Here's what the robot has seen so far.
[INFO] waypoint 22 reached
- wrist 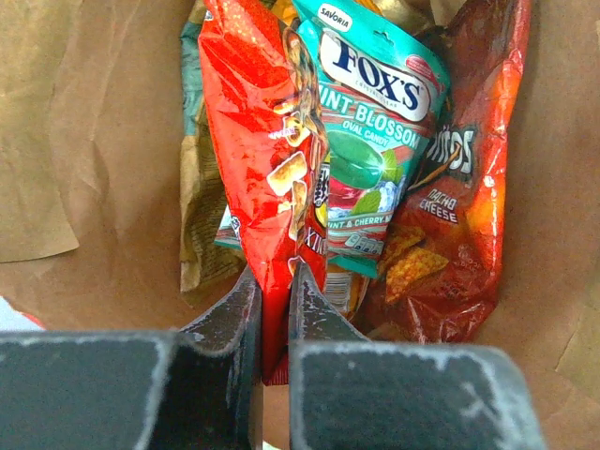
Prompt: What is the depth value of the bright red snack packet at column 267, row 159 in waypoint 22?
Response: Approx. 114 millimetres.

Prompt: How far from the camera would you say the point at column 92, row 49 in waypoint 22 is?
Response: Approx. 211 millimetres.

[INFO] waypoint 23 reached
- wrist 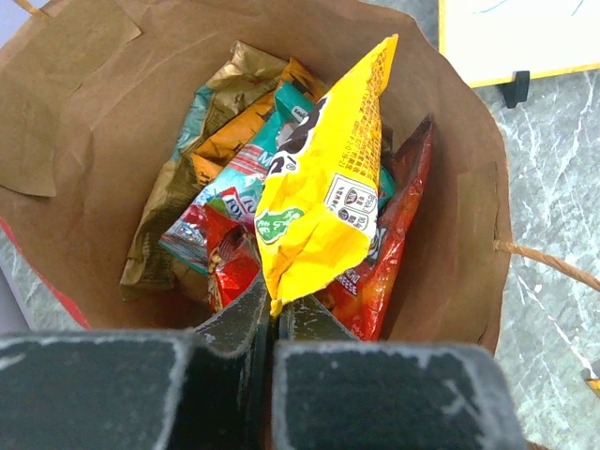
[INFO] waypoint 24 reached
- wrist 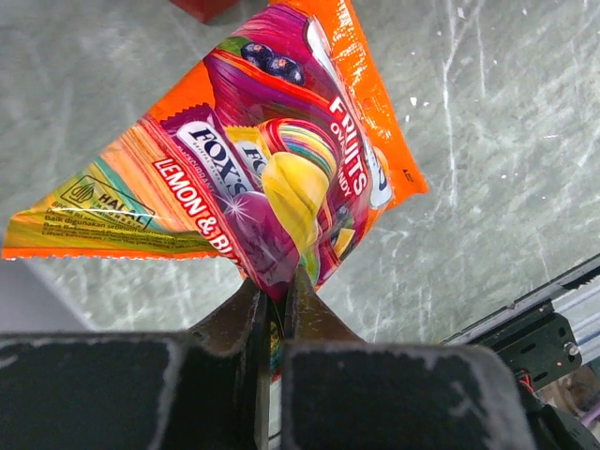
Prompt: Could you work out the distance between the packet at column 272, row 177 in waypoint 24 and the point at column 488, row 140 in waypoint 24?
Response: Approx. 233 millimetres.

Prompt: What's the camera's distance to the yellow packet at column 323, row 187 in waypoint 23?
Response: Approx. 107 millimetres.

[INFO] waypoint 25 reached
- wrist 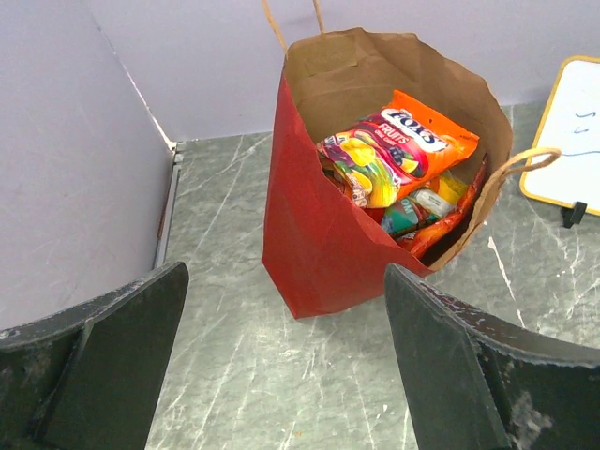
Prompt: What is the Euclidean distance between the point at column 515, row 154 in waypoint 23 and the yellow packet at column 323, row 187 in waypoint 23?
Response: Approx. 386 millimetres.

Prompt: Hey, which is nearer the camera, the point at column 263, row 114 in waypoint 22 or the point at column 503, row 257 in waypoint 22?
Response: The point at column 263, row 114 in waypoint 22.

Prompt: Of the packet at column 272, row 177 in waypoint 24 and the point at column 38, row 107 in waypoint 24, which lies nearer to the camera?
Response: The packet at column 272, row 177 in waypoint 24.

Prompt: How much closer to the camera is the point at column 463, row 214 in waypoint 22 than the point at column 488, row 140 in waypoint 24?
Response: 89 millimetres.

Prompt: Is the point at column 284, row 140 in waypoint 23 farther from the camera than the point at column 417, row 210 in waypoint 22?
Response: Yes.

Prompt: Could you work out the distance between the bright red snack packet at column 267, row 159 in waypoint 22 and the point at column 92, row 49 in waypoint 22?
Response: Approx. 168 millimetres.

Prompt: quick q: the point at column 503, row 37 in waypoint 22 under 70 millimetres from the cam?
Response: No.

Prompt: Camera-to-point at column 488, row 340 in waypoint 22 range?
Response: Approx. 209 millimetres.

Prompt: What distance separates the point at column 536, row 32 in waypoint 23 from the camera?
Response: Approx. 371 millimetres.

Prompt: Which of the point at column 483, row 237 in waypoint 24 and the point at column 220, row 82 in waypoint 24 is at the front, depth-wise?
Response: The point at column 220, row 82 in waypoint 24.

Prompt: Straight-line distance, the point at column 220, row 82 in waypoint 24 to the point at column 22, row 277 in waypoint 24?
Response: Approx. 255 millimetres.

